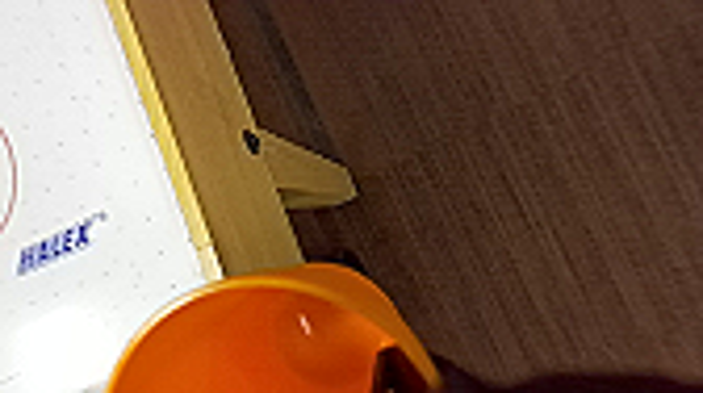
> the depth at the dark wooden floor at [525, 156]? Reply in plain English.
The distance from the camera to the dark wooden floor at [525, 156] is 91.5 centimetres.
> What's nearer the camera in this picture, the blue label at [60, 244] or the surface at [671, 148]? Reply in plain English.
The blue label at [60, 244] and the surface at [671, 148] differ in depth, and the closer of them is the blue label at [60, 244].
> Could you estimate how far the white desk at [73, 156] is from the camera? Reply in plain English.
The estimated depth of the white desk at [73, 156] from the camera is 27.7 centimetres.
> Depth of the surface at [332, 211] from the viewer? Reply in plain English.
Measured from the camera, the surface at [332, 211] is 103.0 centimetres away.
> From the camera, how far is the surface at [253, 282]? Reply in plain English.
In this image, the depth of the surface at [253, 282] is roughly 11.5 centimetres.
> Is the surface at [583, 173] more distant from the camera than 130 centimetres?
no
